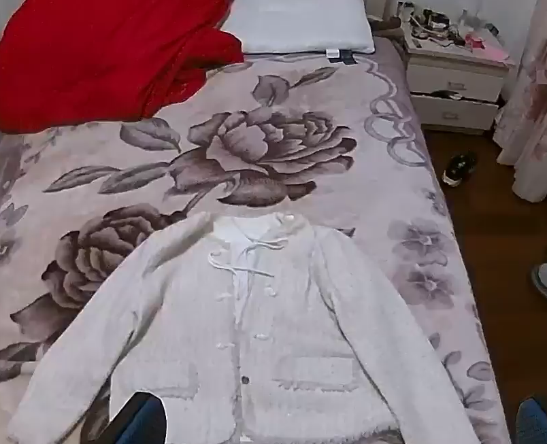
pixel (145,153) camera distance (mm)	1159
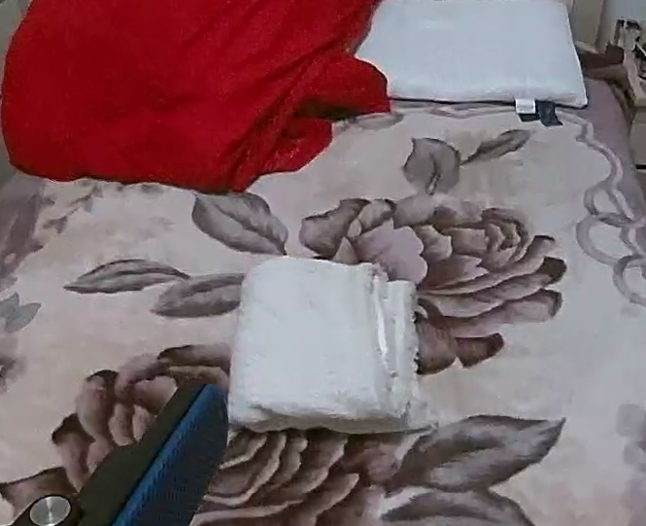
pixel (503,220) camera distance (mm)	1140
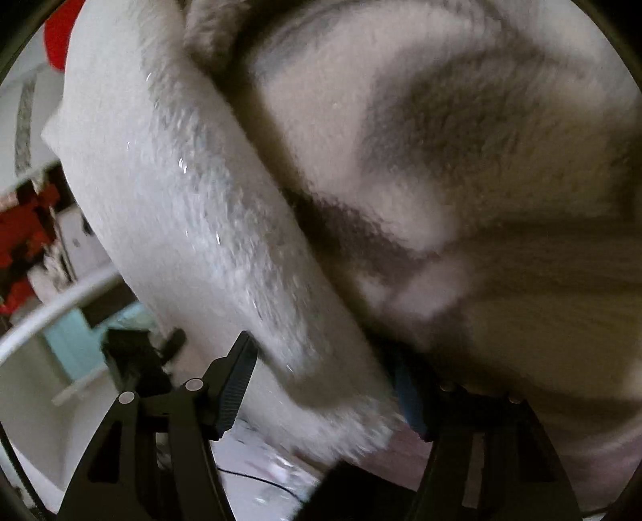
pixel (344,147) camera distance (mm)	63
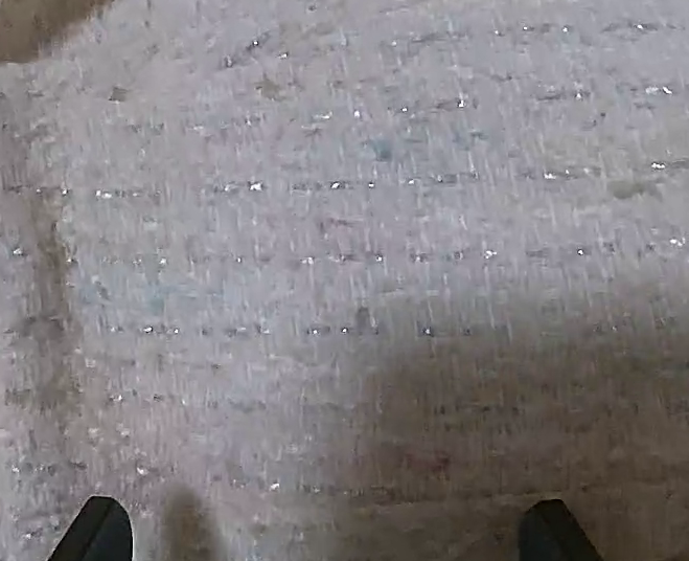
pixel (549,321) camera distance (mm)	115
